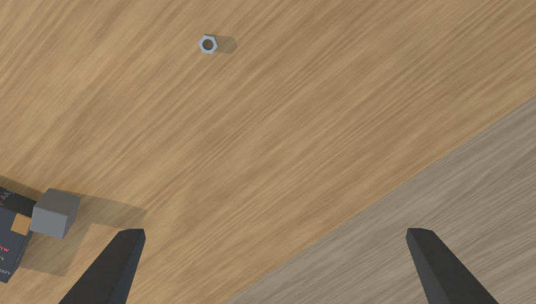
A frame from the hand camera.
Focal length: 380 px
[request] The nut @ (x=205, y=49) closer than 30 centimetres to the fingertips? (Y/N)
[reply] Y
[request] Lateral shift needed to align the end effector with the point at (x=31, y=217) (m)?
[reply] Left: 0.218 metres
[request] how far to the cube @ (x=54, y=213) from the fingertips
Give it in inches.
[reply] Approx. 11.2 inches
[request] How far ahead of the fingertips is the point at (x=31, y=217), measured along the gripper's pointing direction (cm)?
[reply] Approx. 17.0 centimetres
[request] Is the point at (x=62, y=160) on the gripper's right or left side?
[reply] Left
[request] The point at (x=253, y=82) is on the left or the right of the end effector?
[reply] Left
